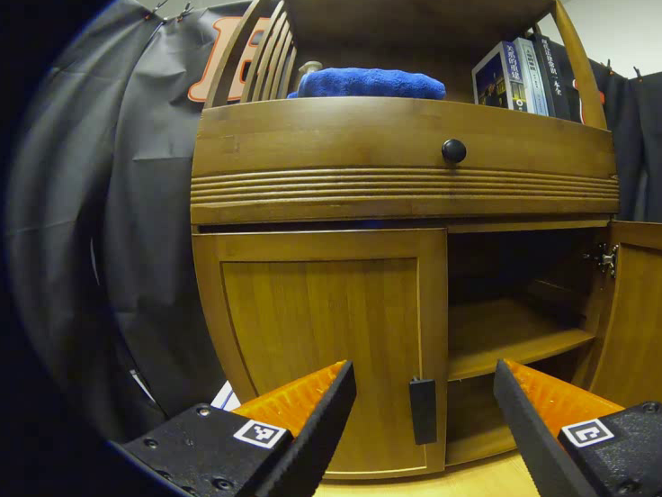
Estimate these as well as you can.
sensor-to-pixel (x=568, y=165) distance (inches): 9.2
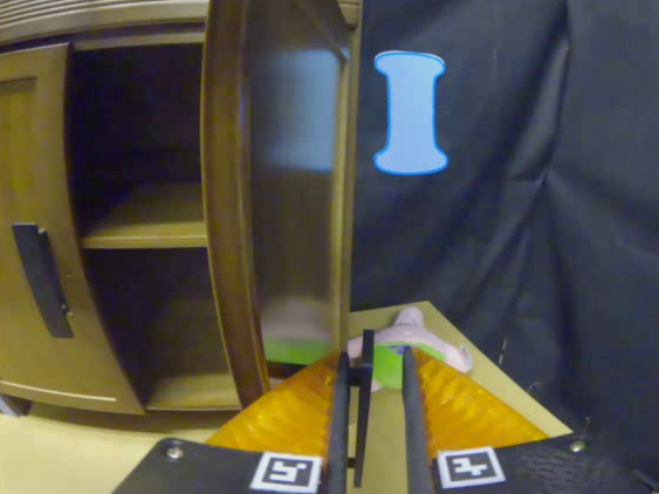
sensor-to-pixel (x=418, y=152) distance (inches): 30.8
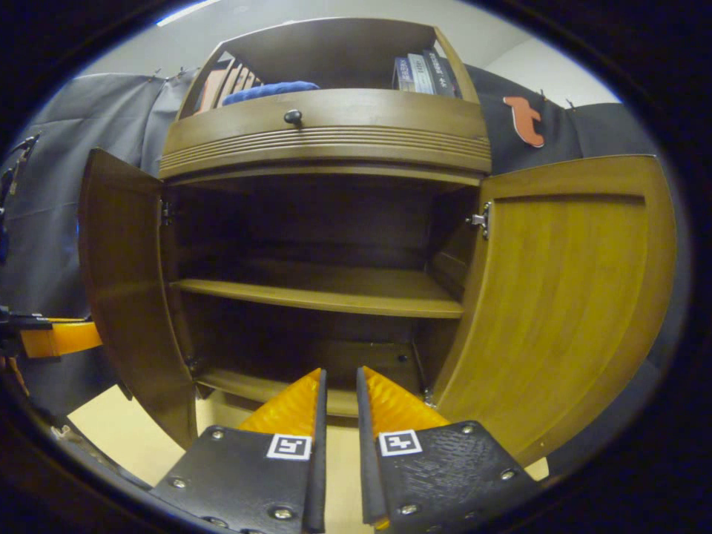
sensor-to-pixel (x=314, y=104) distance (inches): 10.6
